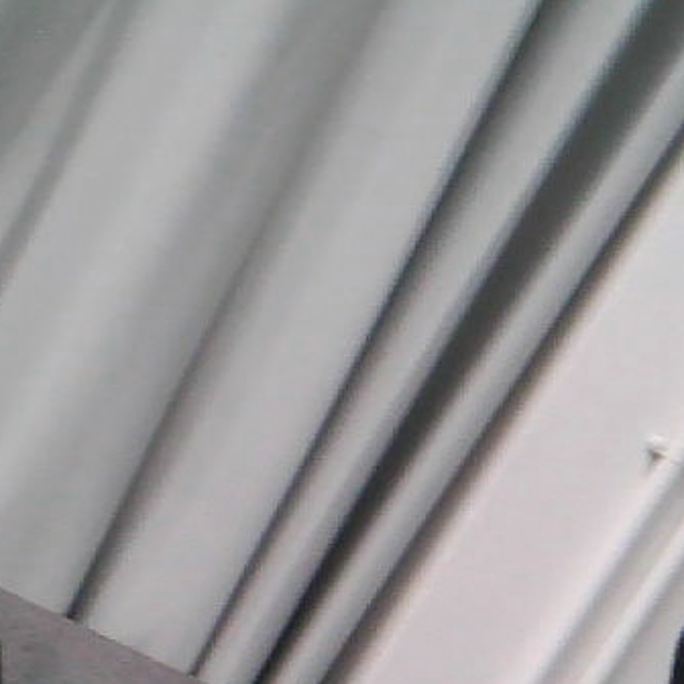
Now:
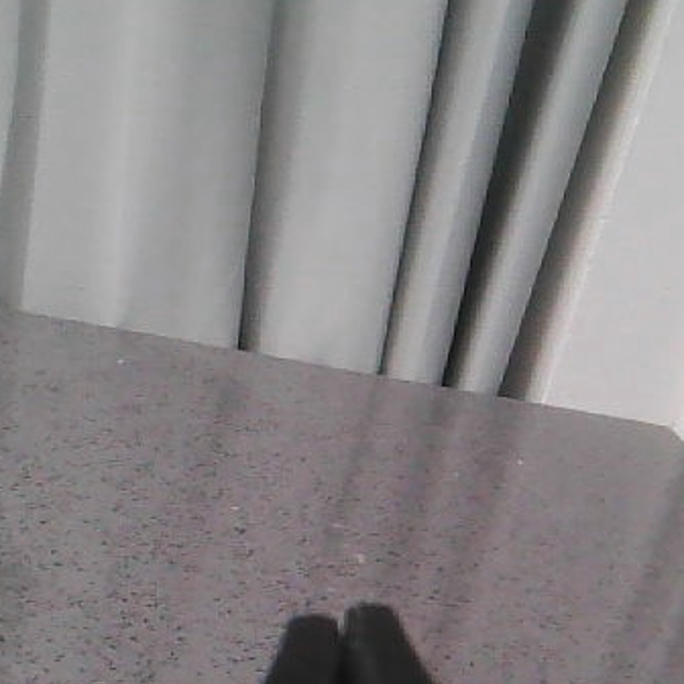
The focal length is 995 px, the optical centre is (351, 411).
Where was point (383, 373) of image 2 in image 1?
[196, 674]
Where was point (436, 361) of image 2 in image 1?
[250, 670]
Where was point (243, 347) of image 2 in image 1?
[73, 616]
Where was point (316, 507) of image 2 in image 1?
out of view
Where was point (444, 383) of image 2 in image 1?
out of view
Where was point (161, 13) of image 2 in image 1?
[97, 319]
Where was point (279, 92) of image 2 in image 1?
[179, 406]
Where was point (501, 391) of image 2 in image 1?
out of view
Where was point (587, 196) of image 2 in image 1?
[416, 566]
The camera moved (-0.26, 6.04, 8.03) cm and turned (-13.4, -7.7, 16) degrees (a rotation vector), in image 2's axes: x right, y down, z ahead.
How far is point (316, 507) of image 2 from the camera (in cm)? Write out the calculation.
In image 1: out of view, so can't triangulate
Depth: about 54.2 cm
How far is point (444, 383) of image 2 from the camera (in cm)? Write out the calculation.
In image 1: out of view, so can't triangulate
Depth: about 78.2 cm
